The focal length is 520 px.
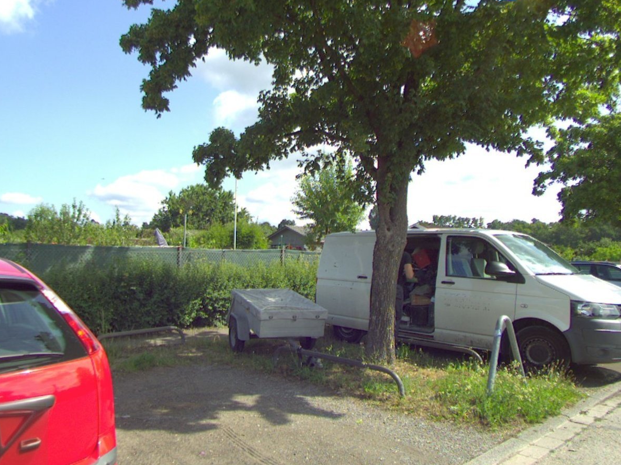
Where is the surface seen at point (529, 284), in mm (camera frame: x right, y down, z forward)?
(2746, 653, 7128)

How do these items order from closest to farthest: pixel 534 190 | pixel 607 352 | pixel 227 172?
pixel 607 352 → pixel 227 172 → pixel 534 190

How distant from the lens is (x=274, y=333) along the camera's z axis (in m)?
7.02

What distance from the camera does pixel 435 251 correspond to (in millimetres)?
9187

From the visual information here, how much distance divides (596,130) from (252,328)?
13.9m

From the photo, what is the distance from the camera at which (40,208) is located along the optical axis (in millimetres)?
21493

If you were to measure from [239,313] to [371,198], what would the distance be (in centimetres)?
247

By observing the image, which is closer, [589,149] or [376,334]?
[376,334]

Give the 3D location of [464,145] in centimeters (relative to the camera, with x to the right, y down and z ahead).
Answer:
(209, -115, 766)

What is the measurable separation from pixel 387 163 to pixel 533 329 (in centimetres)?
319

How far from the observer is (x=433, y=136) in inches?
289

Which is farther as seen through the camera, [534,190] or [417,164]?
[534,190]

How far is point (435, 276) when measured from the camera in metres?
8.47

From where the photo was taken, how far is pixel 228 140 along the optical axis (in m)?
8.54

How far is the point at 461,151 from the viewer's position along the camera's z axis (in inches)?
300

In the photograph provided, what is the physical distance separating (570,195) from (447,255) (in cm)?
1332

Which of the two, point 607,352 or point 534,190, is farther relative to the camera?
point 534,190

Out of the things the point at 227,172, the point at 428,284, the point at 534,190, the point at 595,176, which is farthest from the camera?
the point at 534,190

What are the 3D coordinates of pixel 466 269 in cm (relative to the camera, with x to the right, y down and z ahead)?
(230, 55, 826)

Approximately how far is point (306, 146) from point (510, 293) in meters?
3.35

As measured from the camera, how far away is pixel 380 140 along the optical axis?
6.56m

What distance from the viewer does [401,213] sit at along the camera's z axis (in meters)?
6.88

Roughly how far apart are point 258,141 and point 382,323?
2.82 metres
